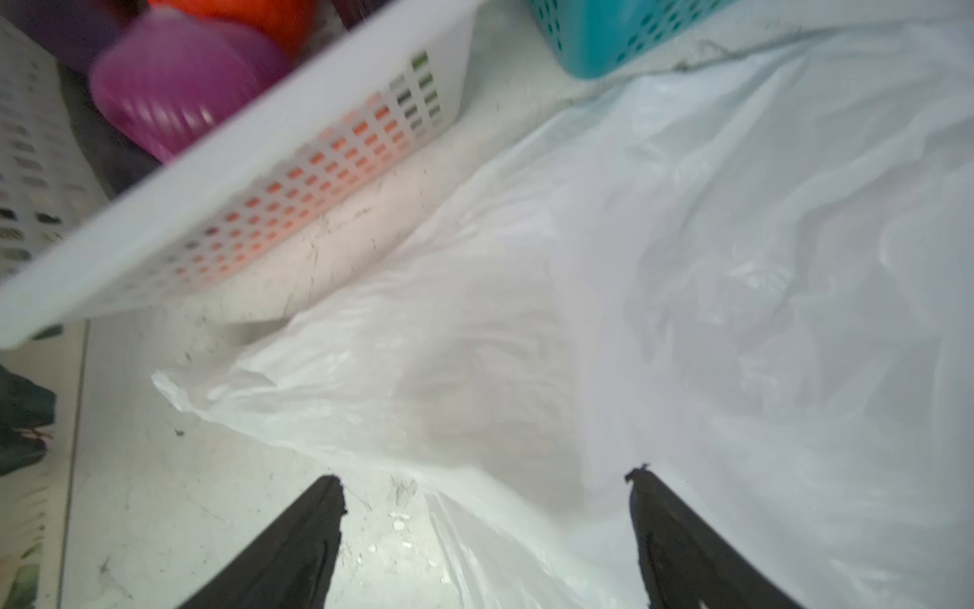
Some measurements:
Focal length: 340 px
Would the white lattice basket at (93, 257) appear on the left or right if this photo were shown unmirrored?
(A) left
(B) right
A
If the image were rotated a full 360 degrees, which side would the white lattice basket at (93, 257) be on, left or right?
(A) right
(B) left
B
